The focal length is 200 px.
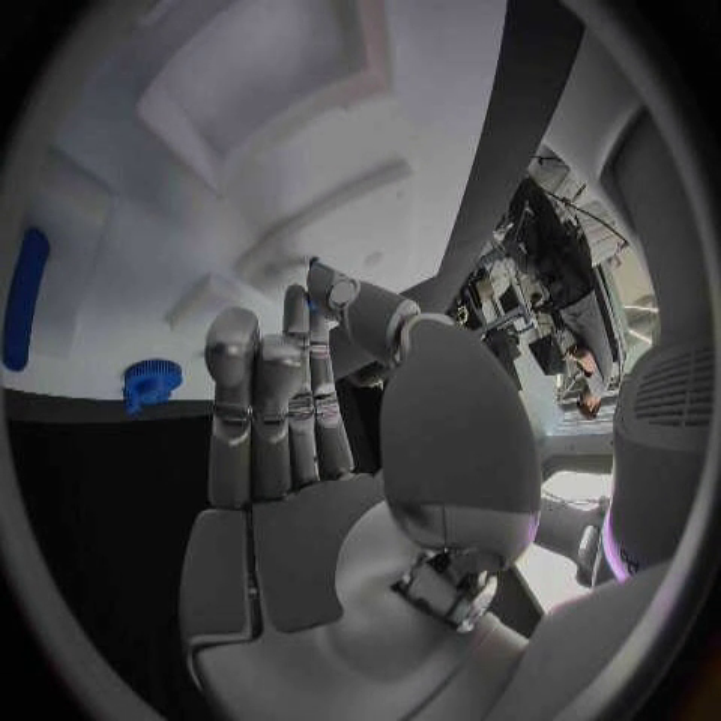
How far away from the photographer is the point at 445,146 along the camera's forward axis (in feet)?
0.267

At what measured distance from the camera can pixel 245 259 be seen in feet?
0.339

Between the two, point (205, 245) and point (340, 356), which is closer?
point (205, 245)

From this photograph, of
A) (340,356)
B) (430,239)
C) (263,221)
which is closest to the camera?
(263,221)

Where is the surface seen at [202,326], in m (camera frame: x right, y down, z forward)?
(-0.120, -0.021, 0.131)

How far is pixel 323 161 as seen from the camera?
7.4cm

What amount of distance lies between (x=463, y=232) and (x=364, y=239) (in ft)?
0.388

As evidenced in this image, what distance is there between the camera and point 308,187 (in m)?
0.083

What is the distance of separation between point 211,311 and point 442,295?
335 mm

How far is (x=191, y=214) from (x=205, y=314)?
72 millimetres

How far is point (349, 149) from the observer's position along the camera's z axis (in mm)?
72

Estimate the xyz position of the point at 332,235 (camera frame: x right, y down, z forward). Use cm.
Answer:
(-1.3, -6.1, 11.3)

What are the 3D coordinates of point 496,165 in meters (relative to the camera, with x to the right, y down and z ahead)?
(0.106, -0.116, 0.101)

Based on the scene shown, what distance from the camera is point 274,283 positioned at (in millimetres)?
129

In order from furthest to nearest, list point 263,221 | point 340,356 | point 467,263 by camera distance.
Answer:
point 340,356, point 467,263, point 263,221

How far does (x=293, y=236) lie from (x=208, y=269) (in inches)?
2.12

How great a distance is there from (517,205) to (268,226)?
1.399m

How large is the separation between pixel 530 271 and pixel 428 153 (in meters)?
2.345

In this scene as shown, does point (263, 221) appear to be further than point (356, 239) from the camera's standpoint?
No

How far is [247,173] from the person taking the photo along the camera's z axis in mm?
64

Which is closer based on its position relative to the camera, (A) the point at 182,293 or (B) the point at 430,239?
(A) the point at 182,293

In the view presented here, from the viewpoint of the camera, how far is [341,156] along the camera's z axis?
7.5 cm

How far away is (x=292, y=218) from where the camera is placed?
0.313ft
